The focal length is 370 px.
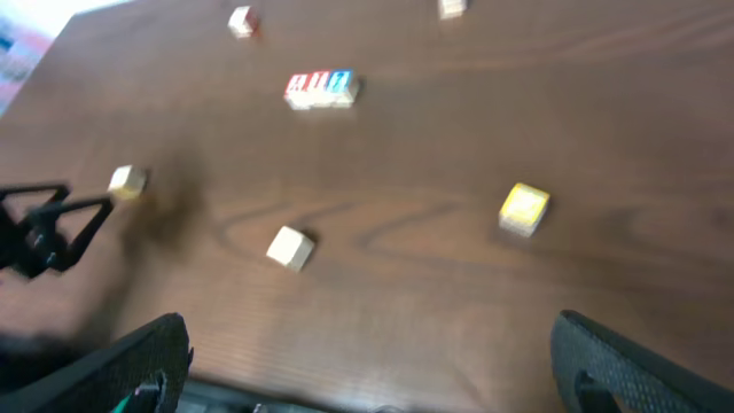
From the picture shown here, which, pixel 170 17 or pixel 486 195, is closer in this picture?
pixel 486 195

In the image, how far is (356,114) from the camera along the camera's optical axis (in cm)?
47.9

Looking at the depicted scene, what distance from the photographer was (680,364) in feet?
0.885

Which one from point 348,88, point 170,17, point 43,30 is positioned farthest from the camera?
point 43,30

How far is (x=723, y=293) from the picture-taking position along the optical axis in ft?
0.918

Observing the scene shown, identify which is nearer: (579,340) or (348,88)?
(579,340)

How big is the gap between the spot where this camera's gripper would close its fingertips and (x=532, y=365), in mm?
263

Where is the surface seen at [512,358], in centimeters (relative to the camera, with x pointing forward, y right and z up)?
(30.5, 12.2, -12.7)

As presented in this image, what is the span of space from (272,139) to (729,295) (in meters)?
0.487

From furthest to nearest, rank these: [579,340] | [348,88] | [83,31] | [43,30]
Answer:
1. [43,30]
2. [83,31]
3. [348,88]
4. [579,340]

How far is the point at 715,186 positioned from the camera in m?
0.313

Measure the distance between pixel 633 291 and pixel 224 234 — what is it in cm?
42.4

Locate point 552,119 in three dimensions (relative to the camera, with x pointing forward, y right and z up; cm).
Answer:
(38.8, 19.8, 8.9)

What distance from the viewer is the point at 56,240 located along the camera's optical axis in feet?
1.147

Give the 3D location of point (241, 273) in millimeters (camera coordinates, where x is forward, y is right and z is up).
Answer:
(427, -140, -79)

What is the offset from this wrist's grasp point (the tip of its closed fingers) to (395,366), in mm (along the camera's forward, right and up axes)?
(237, 28, -110)

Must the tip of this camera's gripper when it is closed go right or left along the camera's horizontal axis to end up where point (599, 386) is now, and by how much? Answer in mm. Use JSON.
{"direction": "right", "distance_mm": 51}

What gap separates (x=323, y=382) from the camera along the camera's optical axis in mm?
345

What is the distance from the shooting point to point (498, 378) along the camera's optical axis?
0.993 feet

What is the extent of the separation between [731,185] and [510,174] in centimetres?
17.3

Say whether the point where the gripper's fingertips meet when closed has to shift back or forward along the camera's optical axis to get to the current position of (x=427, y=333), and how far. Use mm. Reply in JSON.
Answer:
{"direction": "forward", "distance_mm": 241}

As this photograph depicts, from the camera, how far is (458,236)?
0.365 meters

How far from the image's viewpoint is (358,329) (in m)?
0.356

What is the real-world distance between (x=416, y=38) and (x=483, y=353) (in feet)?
1.316

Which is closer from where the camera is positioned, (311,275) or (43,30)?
(311,275)

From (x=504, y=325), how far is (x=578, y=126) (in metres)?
0.215

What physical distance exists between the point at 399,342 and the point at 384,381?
0.117ft
